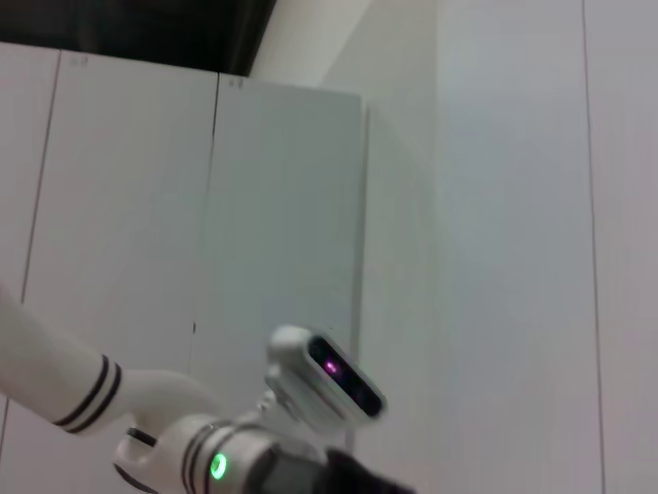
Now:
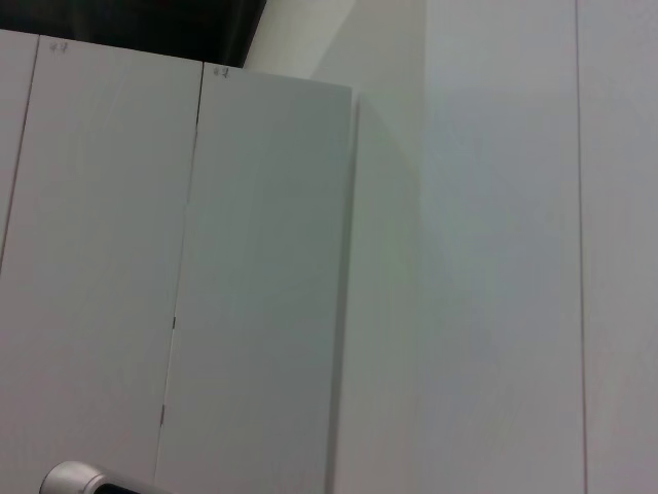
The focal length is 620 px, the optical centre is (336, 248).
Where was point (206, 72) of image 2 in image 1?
[221, 83]
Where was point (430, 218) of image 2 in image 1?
[443, 218]
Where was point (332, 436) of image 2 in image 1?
[349, 433]
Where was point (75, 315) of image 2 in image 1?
[100, 319]
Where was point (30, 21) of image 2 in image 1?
[37, 35]
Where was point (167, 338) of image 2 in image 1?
[188, 339]
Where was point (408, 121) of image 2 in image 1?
[419, 127]
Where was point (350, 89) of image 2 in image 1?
[360, 97]
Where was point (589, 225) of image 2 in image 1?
[598, 220]
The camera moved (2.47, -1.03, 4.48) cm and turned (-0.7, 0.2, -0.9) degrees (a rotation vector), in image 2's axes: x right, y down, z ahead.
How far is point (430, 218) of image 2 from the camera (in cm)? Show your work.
In image 1: (443, 218)
Lens distortion: small
Corrected for the turn = (443, 218) rotated by (0.7, -0.2, 0.9) degrees = (441, 212)
Shift in x = 441 - 430 = 11 px
Pixels from centre = 441 - 336 = 105 px
Depth = (focal length × move right - pixels from centre × move ahead) / shift = (620 × 2.47 - 105 × 4.48) / 11 = (1531.4 - 470.4) / 11 = 1061 / 11 = 96.5 cm
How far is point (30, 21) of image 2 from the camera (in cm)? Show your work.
In image 1: (37, 35)
Lens distortion: small
Corrected for the turn = (37, 35) rotated by (0.7, -0.2, 0.9) degrees = (36, 21)
Shift in x = 36 - 30 = 6 px, too small to triangulate
Estimated depth ≈ 431.7 cm
